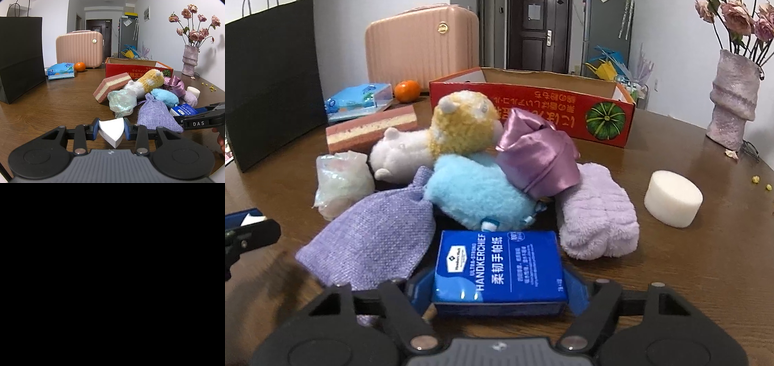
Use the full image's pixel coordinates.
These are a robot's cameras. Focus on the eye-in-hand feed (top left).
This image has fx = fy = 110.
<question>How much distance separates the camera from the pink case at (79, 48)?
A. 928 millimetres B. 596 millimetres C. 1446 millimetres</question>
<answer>B</answer>
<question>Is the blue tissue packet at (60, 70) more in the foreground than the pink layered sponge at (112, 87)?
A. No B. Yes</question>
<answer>A</answer>
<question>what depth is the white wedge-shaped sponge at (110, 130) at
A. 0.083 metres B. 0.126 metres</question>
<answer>B</answer>
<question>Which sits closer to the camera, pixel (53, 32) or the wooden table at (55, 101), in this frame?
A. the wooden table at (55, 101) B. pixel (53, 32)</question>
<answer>A</answer>
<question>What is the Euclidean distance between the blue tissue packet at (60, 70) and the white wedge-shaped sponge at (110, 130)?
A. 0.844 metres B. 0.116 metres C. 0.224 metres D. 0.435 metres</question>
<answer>D</answer>
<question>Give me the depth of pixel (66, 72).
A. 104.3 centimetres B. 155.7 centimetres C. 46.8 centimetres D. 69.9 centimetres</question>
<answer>C</answer>
